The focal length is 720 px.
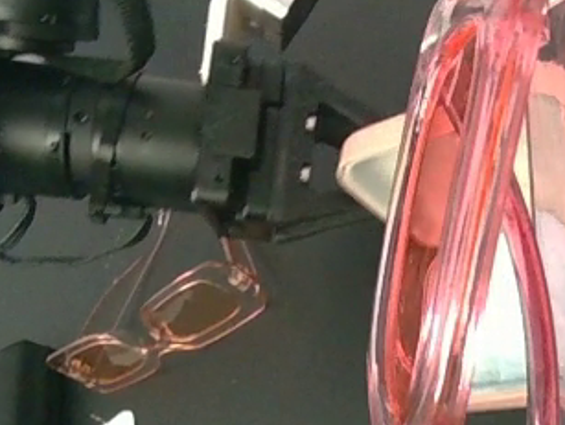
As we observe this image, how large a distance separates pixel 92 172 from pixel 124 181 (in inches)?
0.49

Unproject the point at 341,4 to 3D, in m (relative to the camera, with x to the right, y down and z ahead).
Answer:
(0.037, -0.128, 0.455)

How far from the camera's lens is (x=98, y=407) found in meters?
0.460

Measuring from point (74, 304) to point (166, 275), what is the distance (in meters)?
0.104

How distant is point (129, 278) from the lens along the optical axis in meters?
0.496

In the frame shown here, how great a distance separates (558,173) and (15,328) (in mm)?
554

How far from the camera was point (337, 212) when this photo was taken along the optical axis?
0.978ft

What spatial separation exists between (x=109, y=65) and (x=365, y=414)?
0.594ft

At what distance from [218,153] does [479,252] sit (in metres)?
0.211

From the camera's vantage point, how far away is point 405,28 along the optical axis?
1.320 feet

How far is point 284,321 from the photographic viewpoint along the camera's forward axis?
374 mm

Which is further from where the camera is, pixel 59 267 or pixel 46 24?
pixel 59 267

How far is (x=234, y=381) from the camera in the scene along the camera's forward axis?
15.01 inches

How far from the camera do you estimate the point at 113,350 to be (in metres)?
0.424

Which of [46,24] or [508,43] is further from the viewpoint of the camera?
[46,24]

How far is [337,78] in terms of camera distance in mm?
427

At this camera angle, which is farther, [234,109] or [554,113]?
[234,109]

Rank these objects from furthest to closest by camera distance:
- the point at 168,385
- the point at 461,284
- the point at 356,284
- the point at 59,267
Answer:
the point at 59,267 > the point at 168,385 > the point at 356,284 > the point at 461,284

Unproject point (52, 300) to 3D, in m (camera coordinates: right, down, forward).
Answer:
(-0.170, 0.067, 0.557)

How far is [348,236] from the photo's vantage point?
1.201ft

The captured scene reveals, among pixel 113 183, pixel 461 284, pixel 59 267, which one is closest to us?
pixel 461 284

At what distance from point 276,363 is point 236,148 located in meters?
0.132

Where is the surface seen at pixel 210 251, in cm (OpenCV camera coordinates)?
(-4.2, 2.4, 44.4)
